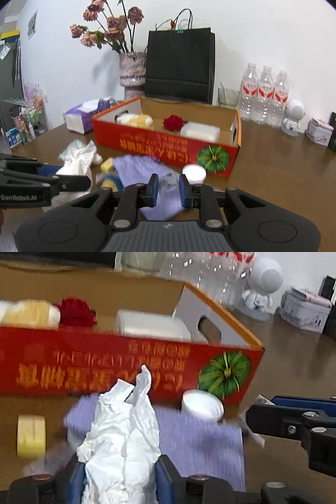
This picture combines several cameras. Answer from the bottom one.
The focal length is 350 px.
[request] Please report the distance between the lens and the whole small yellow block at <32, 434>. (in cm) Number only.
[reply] 25.0
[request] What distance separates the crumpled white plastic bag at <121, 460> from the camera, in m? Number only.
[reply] 0.137
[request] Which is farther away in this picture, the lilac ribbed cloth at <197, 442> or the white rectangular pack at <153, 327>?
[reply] white rectangular pack
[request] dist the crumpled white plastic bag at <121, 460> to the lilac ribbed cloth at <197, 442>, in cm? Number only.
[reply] 15.2
